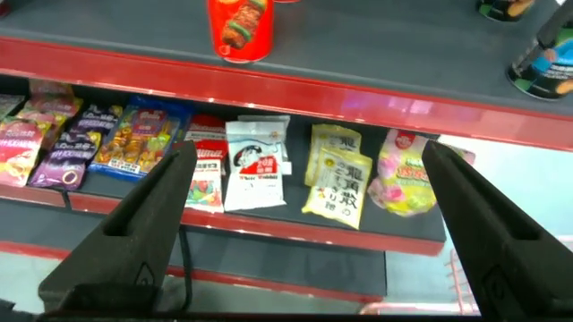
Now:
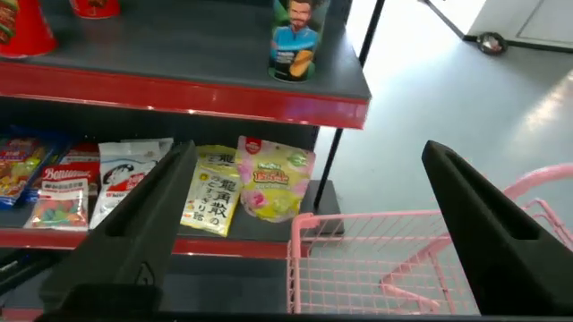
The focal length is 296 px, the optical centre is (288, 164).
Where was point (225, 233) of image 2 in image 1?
[357, 225]
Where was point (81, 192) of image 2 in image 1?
[215, 173]
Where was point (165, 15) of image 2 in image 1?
out of view
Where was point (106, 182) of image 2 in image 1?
[237, 163]
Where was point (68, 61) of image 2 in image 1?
[294, 68]
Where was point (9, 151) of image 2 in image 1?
[141, 125]
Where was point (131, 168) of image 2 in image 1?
[259, 150]
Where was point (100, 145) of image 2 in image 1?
[227, 123]
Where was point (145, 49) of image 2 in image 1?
[360, 48]
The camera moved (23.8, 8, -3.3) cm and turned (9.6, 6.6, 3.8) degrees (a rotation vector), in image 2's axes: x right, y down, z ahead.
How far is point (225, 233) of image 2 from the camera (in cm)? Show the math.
Match in image 1: (357, 225)
Lens distortion: small
Corrected for the turn = (357, 225) rotated by (-9.6, -6.6, -3.8) degrees = (330, 273)
Disparity in x = 330 − 225 = 105 px
Pixels from centre = 330 − 288 = 42 px
Depth = (focal length × move right − pixels from centre × move ahead) ÷ disparity = (296 × 23.8 − 42 × (-3.3)) ÷ 105 = (7044.8 − (-138.6)) ÷ 105 = 7183.4 ÷ 105 = 68.4 cm
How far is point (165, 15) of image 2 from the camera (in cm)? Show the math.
Match in image 1: out of view, so can't triangulate
Depth by eye ≈ 50.7 cm
